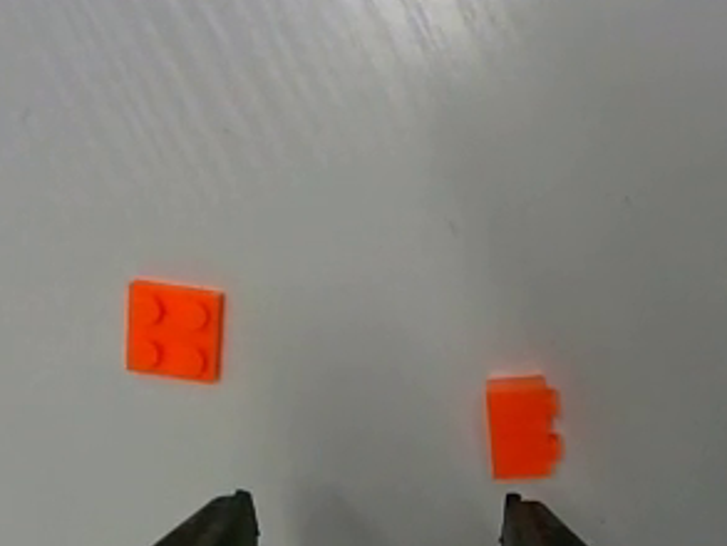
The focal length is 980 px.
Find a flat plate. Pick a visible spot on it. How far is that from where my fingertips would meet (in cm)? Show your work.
Where the fingertips would meet: pixel (377, 526), depth ~ 14.9 cm
Flat plate: pixel (177, 331), depth ~ 16.9 cm
Forward = object depth - fingertip depth = 16.9 - 14.9 = 2.0 cm
Right of the fingertips ~ -3.6 cm
Down from the fingertips ~ -3.1 cm
Distance = sqrt(forward**2 + right**2 + down**2) = sqrt(2.0**2 + (-3.6)**2 + (-3.1)**2) = 5.2 cm
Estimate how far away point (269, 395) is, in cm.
17.2
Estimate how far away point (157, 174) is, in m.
0.16
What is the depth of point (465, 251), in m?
0.16
